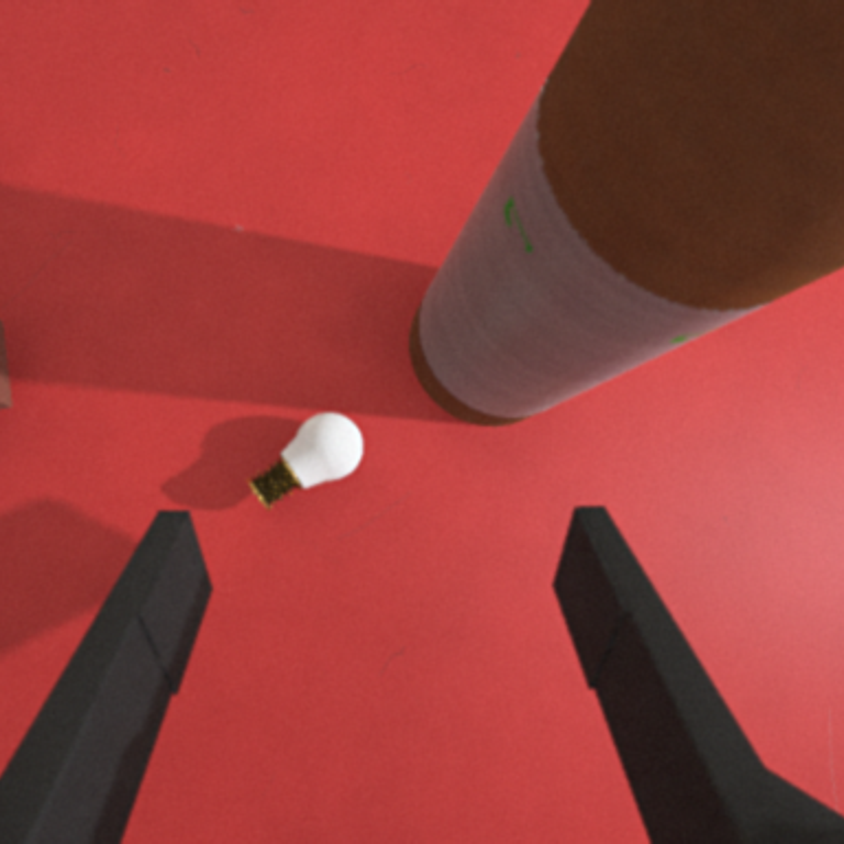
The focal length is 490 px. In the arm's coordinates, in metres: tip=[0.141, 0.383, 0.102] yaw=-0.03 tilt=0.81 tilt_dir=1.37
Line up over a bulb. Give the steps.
Bulb: at (311, 458)
Where the gripper would land, going straight down: (352, 542)
Error right in the image ≈ -0.014 m
Error up in the image ≈ 0.024 m
Image right, in the arm's axes = (cos(yaw), sin(yaw)) = (cos(-0.03), sin(-0.03)) = (1.000, -0.030)
Image up, in the arm's axes = (-sin(yaw), cos(yaw)) = (0.030, 1.000)
Move = error right × image right + error up × image up = -0.014 × (1.000, -0.030) + 0.024 × (0.030, 1.000) = (-0.013, 0.024) m
Goal = tip + move = (0.141, 0.383) + (-0.013, 0.024) = (0.128, 0.407) m
Length of the move = √((-0.013)² + 0.024²) = 0.027 m
Lined up before moving (within 0.02 m)? 0.027 ≥ 0.02, so no
